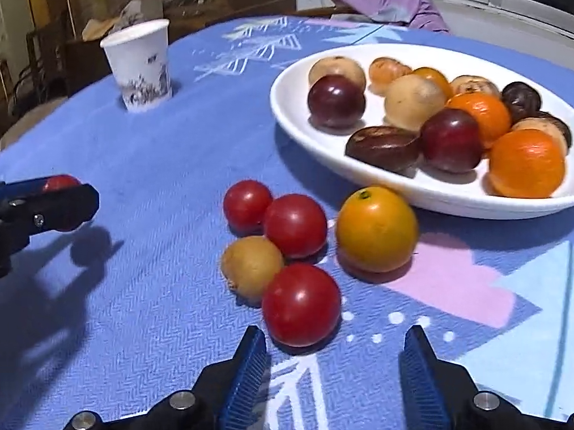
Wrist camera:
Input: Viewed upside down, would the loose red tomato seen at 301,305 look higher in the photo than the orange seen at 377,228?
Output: yes
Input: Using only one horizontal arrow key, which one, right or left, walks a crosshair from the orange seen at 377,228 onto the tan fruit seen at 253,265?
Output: left
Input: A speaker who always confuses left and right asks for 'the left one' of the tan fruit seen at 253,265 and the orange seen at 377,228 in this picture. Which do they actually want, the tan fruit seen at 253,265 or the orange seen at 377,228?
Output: the orange
